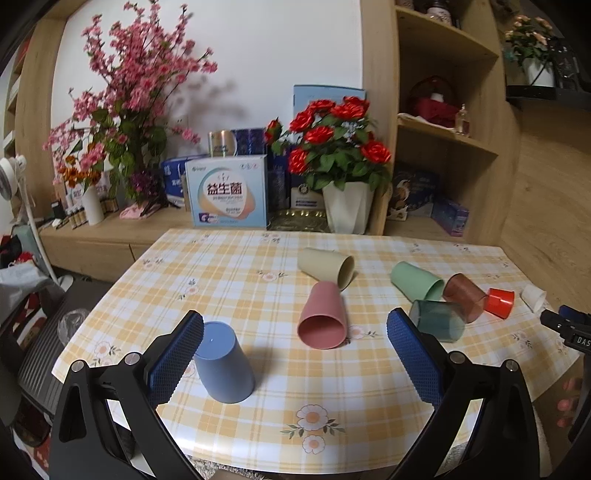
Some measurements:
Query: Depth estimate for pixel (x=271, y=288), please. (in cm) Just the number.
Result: 44.7
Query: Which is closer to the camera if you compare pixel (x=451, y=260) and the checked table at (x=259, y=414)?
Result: checked table at (x=259, y=414)
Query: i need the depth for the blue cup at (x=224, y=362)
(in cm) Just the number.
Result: 20.0
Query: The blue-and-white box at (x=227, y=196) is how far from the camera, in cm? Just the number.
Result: 71.3
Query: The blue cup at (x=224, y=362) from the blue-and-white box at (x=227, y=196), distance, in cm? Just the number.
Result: 60.2
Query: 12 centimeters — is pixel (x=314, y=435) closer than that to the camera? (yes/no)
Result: no
